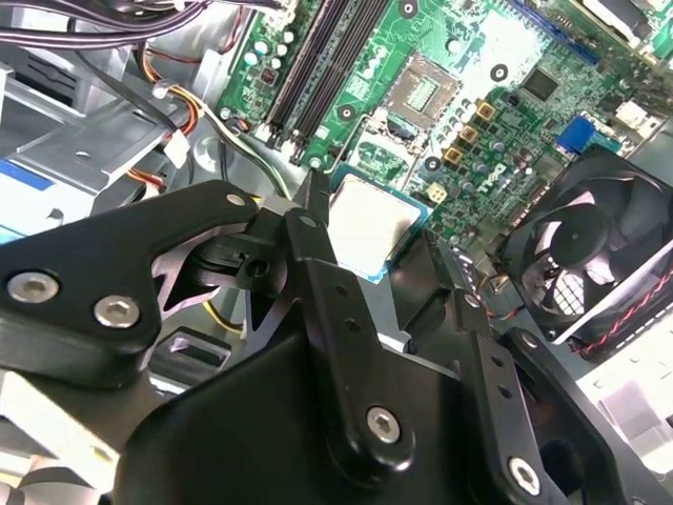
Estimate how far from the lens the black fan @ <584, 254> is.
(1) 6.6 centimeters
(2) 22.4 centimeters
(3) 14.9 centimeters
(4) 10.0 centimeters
2
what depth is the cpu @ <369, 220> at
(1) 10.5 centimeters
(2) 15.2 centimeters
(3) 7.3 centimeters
2
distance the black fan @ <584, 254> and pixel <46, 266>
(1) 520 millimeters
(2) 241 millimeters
2
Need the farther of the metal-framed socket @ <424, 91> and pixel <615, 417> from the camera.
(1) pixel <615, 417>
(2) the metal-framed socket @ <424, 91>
1
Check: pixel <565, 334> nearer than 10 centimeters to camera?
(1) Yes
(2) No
2
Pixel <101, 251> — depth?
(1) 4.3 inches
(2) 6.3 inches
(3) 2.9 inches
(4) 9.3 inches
3
